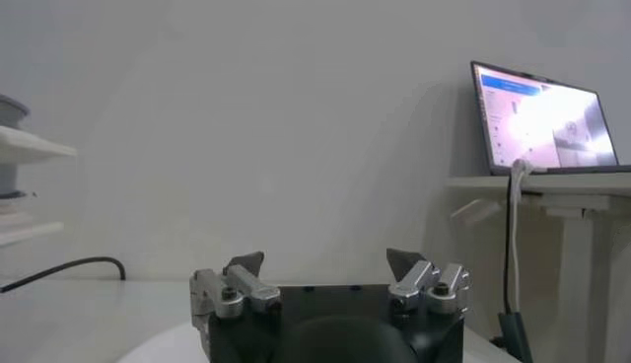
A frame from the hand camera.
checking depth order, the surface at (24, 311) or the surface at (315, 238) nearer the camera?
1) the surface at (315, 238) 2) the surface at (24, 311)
2) the surface at (24, 311)
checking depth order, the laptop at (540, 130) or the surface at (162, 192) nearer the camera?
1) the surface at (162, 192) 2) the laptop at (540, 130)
1) the surface at (162, 192)
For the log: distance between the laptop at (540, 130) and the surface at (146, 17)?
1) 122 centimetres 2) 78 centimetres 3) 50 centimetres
2) 78 centimetres
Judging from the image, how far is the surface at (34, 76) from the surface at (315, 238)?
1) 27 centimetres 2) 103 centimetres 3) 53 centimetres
3) 53 centimetres
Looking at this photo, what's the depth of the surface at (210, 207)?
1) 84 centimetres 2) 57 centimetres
2) 57 centimetres
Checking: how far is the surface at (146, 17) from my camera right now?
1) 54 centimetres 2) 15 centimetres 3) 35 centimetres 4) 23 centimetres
1) 54 centimetres
